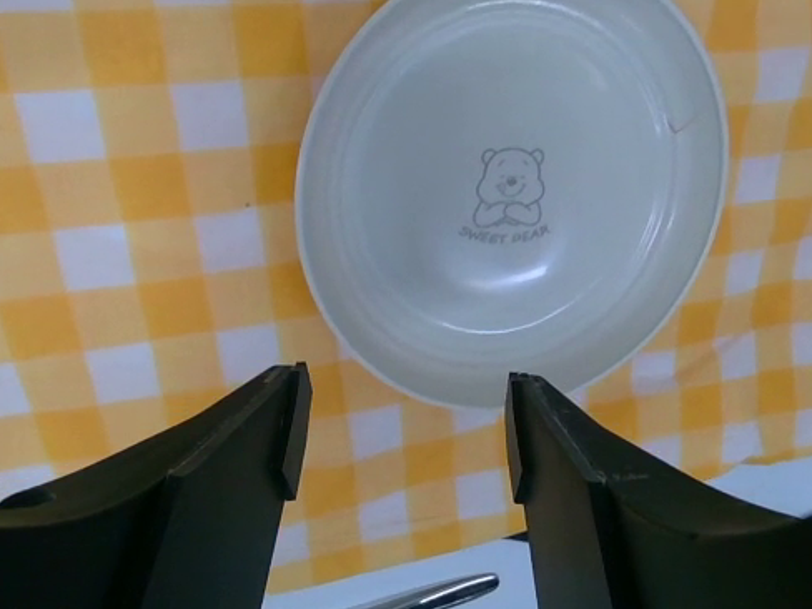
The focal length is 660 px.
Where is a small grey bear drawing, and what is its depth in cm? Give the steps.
Pixel: (513, 185)
Opposite edges: (508, 148), (508, 223)
Apparent size = 223 - 148 = 75 px
True size: about 3.3 cm
Depth = focal length * true size / apparent size = 660 * 3.3 / 75 = 29.0 cm
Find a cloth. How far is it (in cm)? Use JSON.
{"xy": [113, 69], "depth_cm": 23.2}
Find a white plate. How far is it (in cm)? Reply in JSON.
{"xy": [516, 148], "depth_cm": 28.8}
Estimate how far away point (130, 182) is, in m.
0.25
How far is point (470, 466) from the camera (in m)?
0.34
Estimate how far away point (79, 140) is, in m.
0.24
